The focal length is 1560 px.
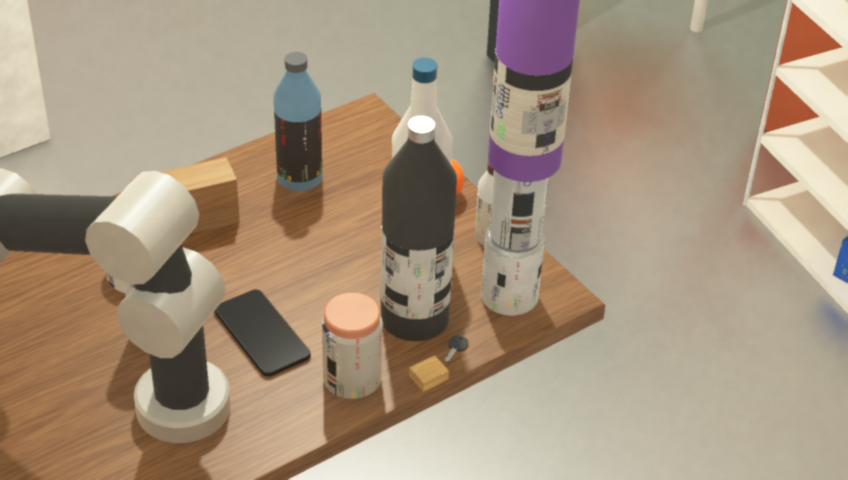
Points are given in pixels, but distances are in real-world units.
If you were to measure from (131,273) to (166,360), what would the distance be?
0.462 ft

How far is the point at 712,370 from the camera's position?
2.833 m

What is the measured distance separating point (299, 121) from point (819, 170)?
1280 millimetres

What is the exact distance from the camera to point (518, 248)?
1.923 metres

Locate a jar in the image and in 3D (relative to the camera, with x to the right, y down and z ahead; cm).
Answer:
[352,345], at (-8.3, 12.3, 182.0)

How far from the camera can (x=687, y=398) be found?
2.781 m

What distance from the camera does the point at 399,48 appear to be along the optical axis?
3.544 metres

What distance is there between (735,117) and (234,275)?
5.455ft

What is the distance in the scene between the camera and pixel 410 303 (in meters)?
1.919

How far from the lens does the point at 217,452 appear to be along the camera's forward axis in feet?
5.977

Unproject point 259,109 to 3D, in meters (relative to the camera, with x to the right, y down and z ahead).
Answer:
(-0.353, -0.280, 3.363)

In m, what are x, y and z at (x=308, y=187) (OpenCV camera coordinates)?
(-0.160, -0.073, 2.171)

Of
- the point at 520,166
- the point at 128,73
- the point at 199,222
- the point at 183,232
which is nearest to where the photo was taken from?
the point at 183,232

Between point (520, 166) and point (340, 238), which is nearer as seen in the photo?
point (520, 166)

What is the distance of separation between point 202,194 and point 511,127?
0.482 m

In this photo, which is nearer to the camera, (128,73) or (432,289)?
(432,289)

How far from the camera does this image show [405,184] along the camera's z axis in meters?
1.805

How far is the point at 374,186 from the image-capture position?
2.182 meters
